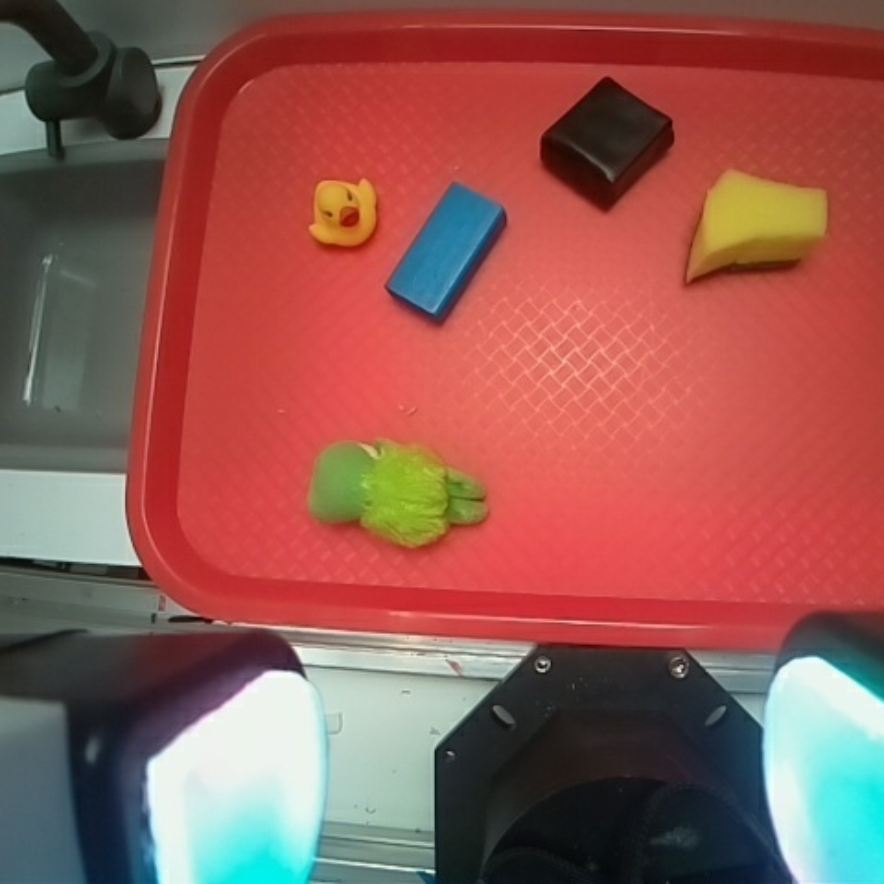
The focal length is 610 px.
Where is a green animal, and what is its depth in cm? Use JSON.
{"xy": [398, 492], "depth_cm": 29.9}
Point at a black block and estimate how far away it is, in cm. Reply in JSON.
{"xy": [606, 140], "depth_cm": 31.6}
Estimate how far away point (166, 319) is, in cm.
31.8
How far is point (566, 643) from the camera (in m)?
0.299
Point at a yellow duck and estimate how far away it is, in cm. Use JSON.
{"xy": [343, 210], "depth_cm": 32.5}
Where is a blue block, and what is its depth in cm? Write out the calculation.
Location: (448, 253)
Edges: (418, 232), (474, 268)
Size in the image = √((474 − 418)² + (268 − 232)²) = 67 px
Real size ≈ 3.7 cm
Distance = focal length × real size ÷ size in the image = 610 × 3.7 ÷ 67 = 33.7 cm
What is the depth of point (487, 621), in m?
0.296
